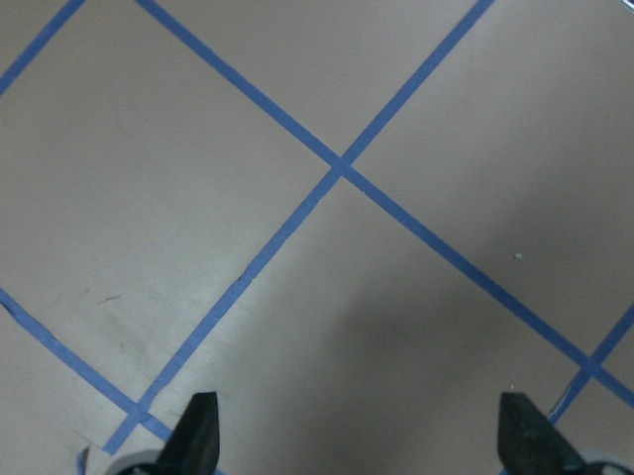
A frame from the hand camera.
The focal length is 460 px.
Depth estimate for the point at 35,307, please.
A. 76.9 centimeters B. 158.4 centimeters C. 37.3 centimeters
C. 37.3 centimeters
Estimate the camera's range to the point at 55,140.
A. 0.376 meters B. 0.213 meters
A. 0.376 meters
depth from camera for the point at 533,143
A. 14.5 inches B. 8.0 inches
A. 14.5 inches
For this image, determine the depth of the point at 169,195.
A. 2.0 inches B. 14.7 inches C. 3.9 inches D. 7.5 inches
B. 14.7 inches
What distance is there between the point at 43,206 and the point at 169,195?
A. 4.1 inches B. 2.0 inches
A. 4.1 inches
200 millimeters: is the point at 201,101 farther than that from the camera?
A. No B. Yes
B. Yes
